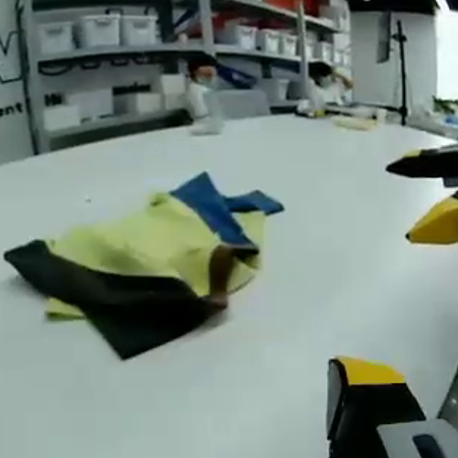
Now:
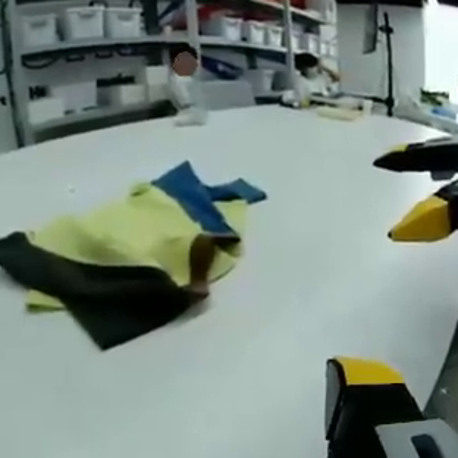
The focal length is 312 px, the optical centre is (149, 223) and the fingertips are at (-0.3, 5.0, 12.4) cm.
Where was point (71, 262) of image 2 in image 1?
[92, 271]
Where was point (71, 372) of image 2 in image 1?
[86, 380]
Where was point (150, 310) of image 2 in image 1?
[169, 320]
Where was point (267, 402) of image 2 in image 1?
[280, 411]
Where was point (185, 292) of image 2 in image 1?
[204, 303]
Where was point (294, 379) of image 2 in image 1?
[306, 388]
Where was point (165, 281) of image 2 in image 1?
[185, 292]
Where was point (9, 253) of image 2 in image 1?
[29, 261]
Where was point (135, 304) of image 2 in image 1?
[155, 314]
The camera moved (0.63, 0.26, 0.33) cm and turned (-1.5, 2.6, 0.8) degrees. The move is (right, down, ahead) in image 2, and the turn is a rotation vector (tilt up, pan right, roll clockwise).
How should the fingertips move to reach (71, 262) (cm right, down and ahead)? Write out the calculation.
Same point in image 1: (92, 271)
Lens distortion: small
With the camera's turn undone = (92, 271) rotated by (1.5, -2.6, -0.8) degrees = (78, 264)
Shift in x = 78 - 71 = 7 px, too small to triangulate
Estimated depth ≈ 31.9 cm
Right of the camera ≈ -8.3 cm
Down from the camera ≈ 4.0 cm
From the fingertips = (right, down, depth) - fingertips = (-8.3, 4.0, 31.9) - (-0.3, 5.0, 12.4) = (-8.0, -1.0, 19.5) cm
Would closing now pinch that exact spot? no
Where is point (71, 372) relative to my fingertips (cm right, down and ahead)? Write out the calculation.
Same point in image 1: (86, 380)
Lens distortion: too large to triangulate
Estimated depth ≈ 21.8 cm
Right of the camera ≈ -6.1 cm
Down from the camera ≈ 11.6 cm
From the fingertips = (right, down, depth) - fingertips = (-6.1, 11.6, 21.8) - (-0.3, 5.0, 12.4) = (-5.8, 6.6, 9.4) cm
Would closing now pinch that exact spot? no
